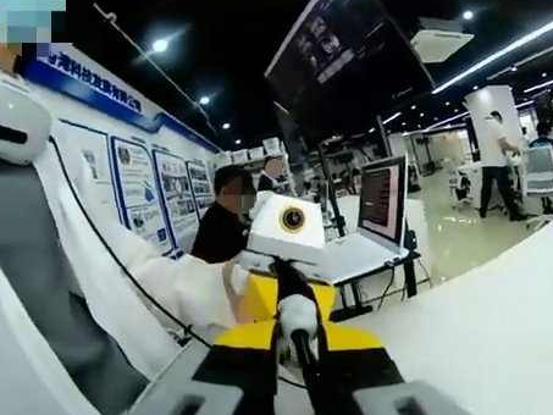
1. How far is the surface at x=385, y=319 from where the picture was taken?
0.55m
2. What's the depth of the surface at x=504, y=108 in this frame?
3.54m
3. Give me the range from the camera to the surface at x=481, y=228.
2.48m
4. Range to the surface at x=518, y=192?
2.21m
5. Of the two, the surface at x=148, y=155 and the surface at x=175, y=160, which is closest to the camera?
the surface at x=148, y=155
